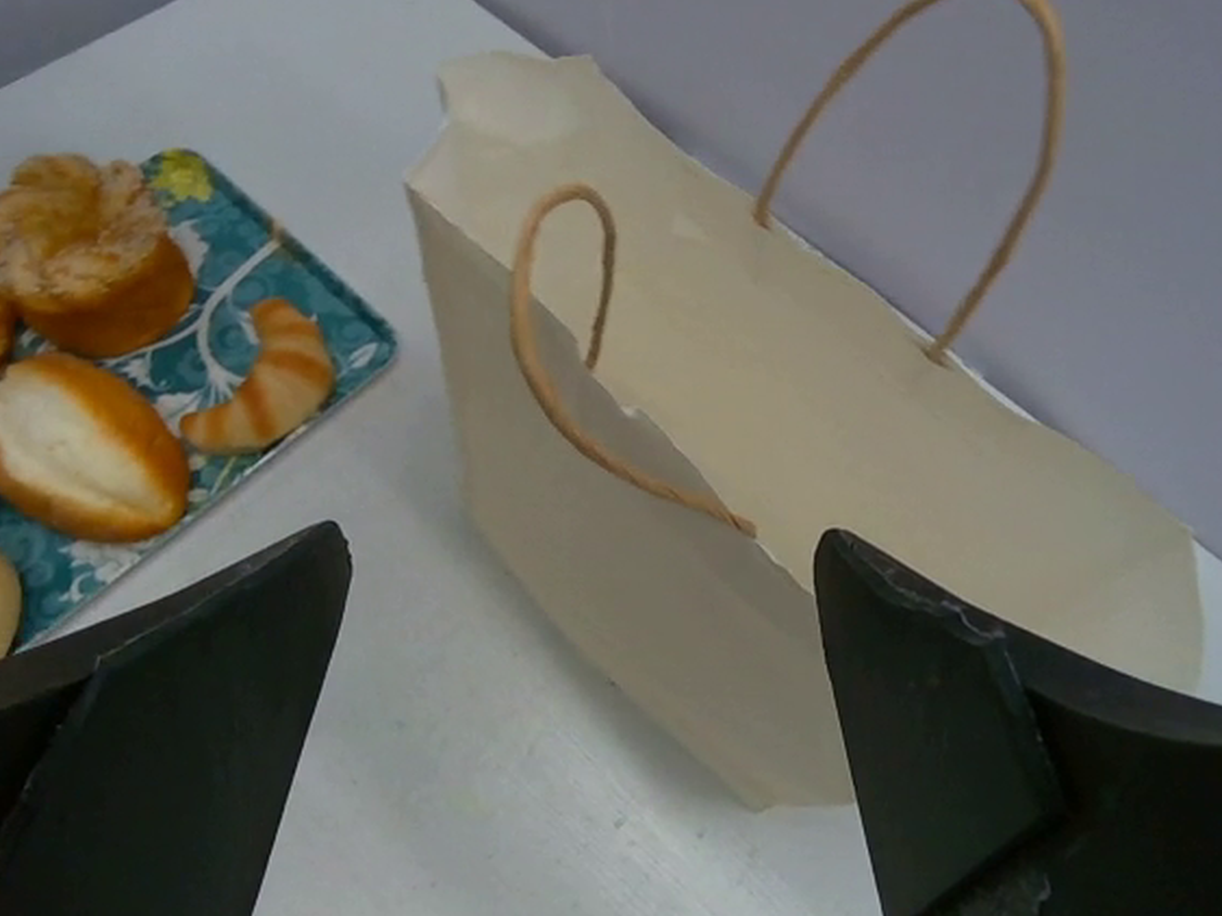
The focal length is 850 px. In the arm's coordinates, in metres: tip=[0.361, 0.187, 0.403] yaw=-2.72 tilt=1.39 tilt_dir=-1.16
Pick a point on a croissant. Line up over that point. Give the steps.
Croissant: at (289, 383)
Spot straight below the gripper: (545, 799)
Offset right in the picture ~ -0.176 m
Offset up in the picture ~ 0.238 m
Picture right, in the arm's axes = (cos(yaw), sin(yaw)) = (cos(-2.72), sin(-2.72)) = (-0.912, -0.409)
Picture up, in the arm's axes = (-sin(yaw), cos(yaw)) = (0.409, -0.912)
Move = offset right * picture right + offset up * picture up = -0.176 * (-0.912, -0.409) + 0.238 * (0.409, -0.912) = (0.258, -0.145) m
Goal = tip + move = (0.361, 0.187) + (0.258, -0.145) = (0.619, 0.042) m
Distance to move = sqrt(0.258**2 + (-0.145)**2) = 0.296 m
Lined up before moving (within 0.02 m)? 0.296 >= 0.02, so no
